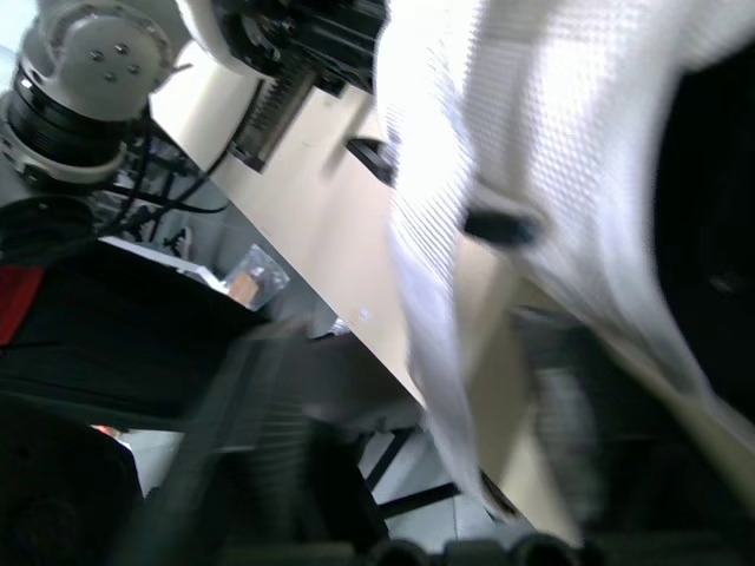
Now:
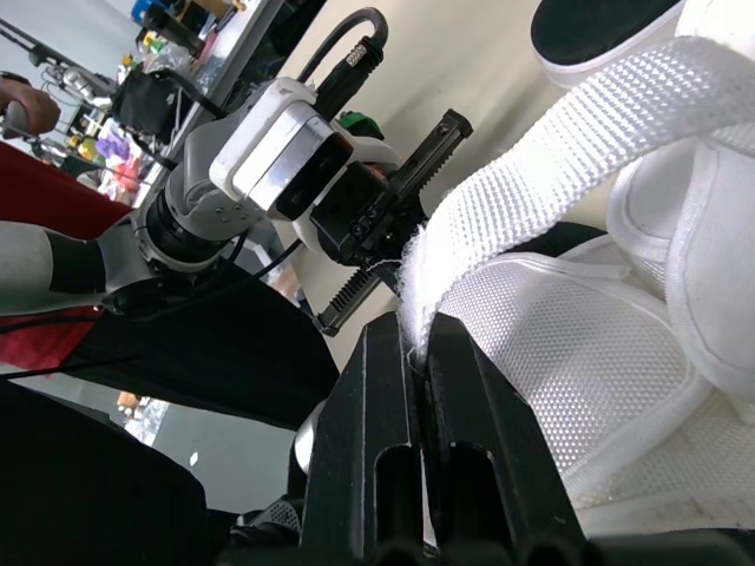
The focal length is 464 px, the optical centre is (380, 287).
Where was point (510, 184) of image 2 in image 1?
moved
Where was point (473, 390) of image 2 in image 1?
on the gripper
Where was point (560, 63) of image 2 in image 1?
out of view
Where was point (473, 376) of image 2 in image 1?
on the gripper
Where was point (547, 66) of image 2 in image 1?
out of view
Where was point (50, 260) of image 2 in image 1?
out of view
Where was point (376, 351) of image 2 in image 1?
on the gripper
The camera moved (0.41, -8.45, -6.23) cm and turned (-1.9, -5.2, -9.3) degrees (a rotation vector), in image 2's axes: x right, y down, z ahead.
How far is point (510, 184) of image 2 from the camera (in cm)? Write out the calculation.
Match in image 1: it moved, so can't triangulate
Estimated depth ≈ 7.2 cm
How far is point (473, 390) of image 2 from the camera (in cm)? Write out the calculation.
Match in image 1: it moves with the camera, so can't triangulate
Estimated depth ≈ 6.8 cm
